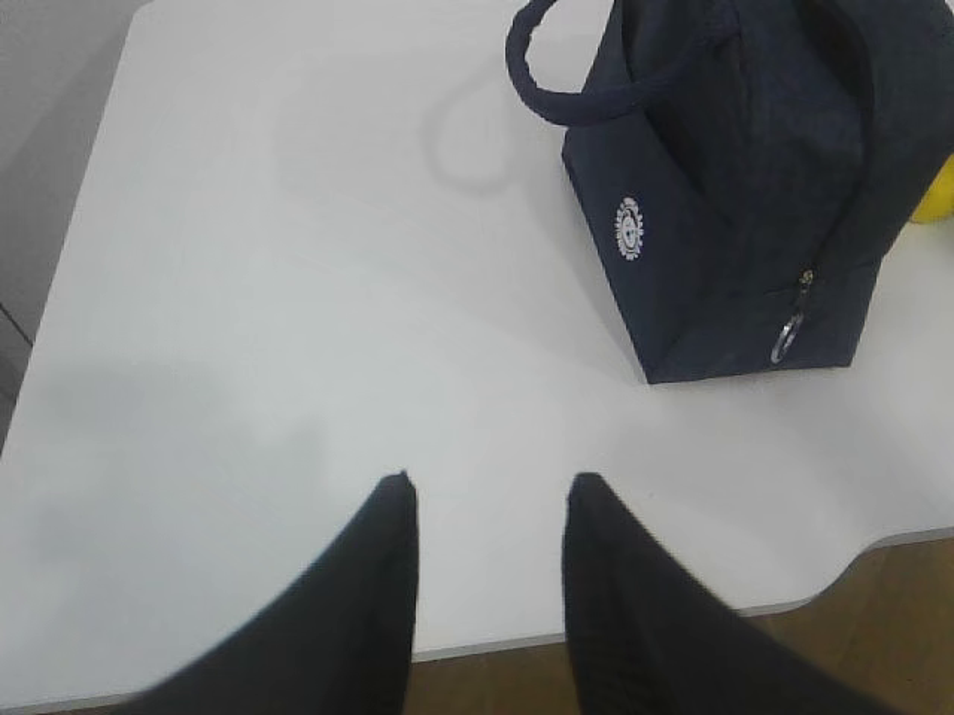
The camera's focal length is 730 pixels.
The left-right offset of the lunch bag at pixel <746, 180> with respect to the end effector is 0.114 m to the right.
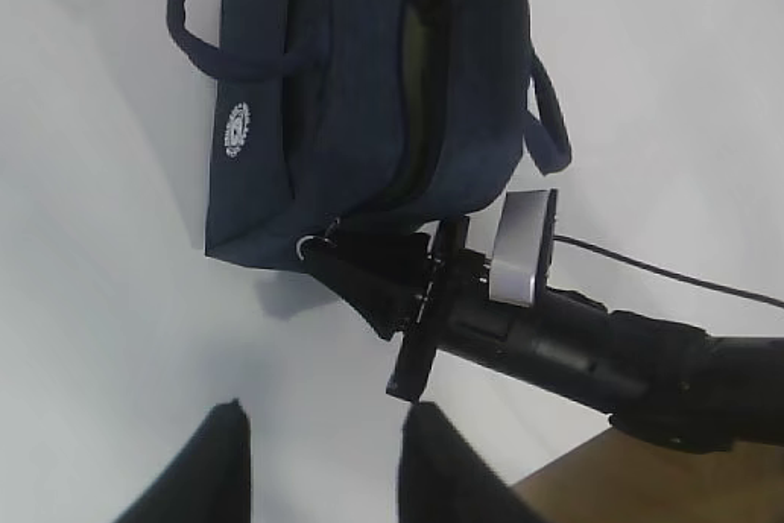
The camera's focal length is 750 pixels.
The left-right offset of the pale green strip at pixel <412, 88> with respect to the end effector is 0.037 m to the right.
